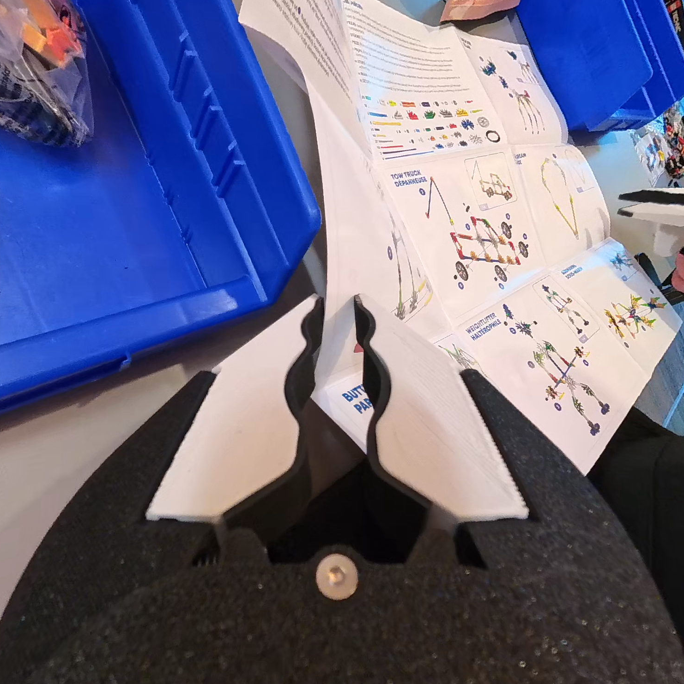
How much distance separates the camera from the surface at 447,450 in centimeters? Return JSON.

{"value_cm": 7.4}

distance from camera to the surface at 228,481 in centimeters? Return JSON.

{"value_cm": 6.8}

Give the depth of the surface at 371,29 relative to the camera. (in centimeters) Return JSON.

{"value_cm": 33.0}

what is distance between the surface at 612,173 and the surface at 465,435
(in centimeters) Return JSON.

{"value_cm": 68.9}

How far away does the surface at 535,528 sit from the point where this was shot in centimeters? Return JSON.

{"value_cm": 6.1}

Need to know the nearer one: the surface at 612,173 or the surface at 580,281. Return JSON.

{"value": "surface at 580,281"}

